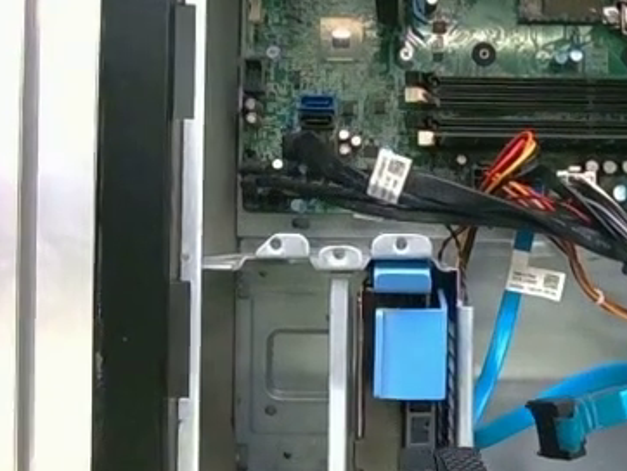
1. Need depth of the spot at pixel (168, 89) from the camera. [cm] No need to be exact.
19
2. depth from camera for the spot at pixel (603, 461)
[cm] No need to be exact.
34
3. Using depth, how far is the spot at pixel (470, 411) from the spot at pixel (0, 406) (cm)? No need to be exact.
27
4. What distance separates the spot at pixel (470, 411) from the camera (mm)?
206
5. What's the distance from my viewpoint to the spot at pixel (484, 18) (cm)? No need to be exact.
33
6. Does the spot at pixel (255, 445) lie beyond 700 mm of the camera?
No.
